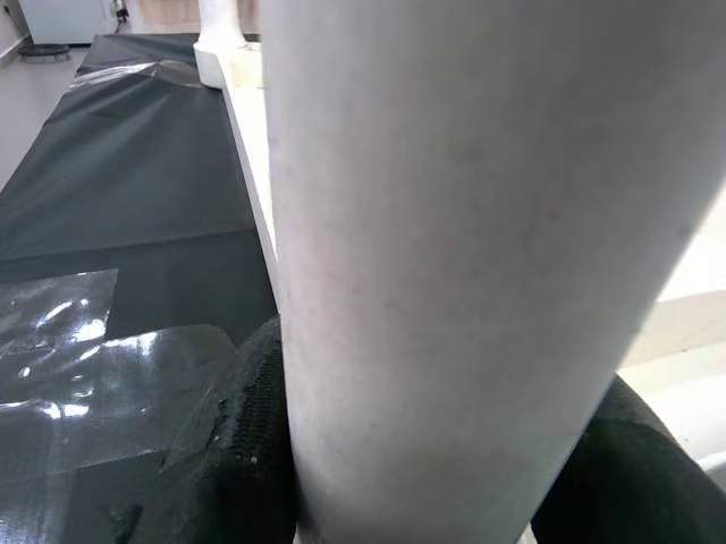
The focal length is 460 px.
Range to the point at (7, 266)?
About 0.271 m from the camera.

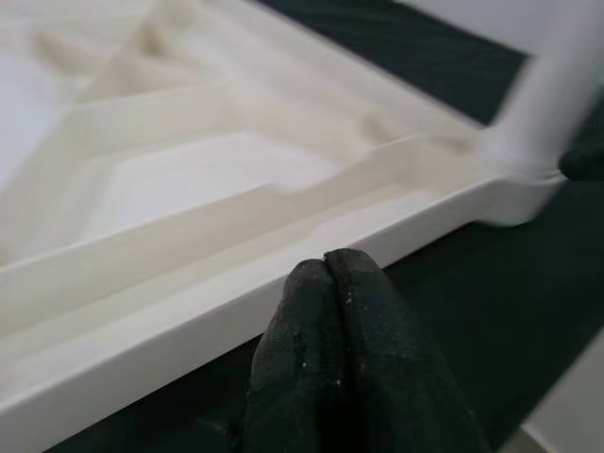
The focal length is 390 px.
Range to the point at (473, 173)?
About 0.245 m from the camera.

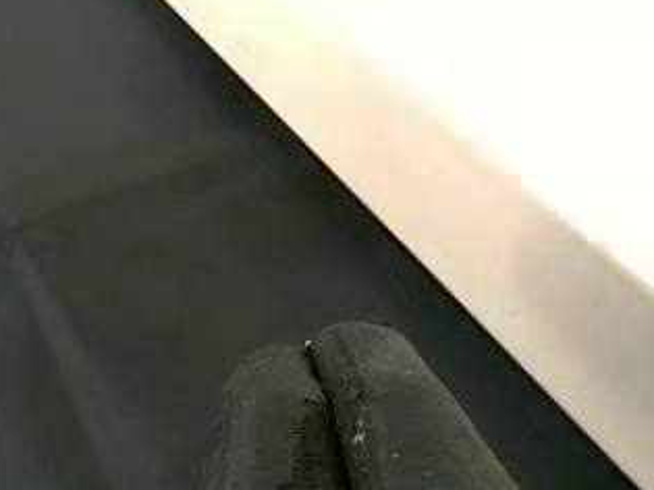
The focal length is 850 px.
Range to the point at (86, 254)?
About 0.215 m from the camera.

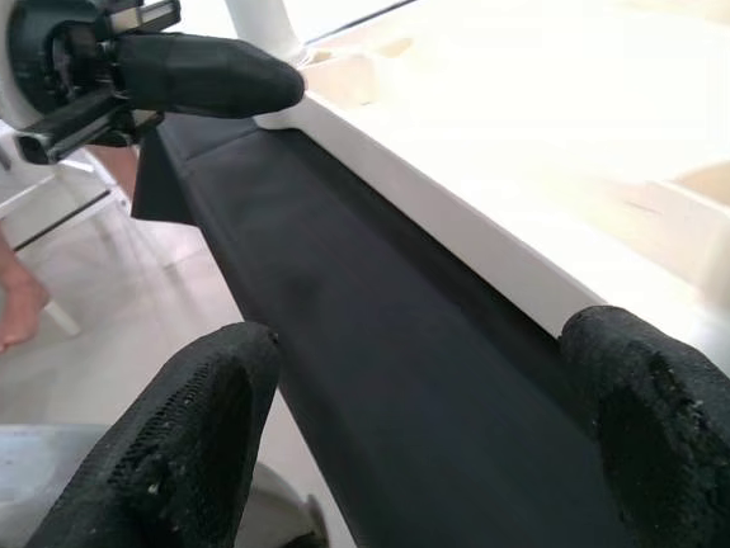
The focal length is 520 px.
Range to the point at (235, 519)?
About 0.079 m from the camera.

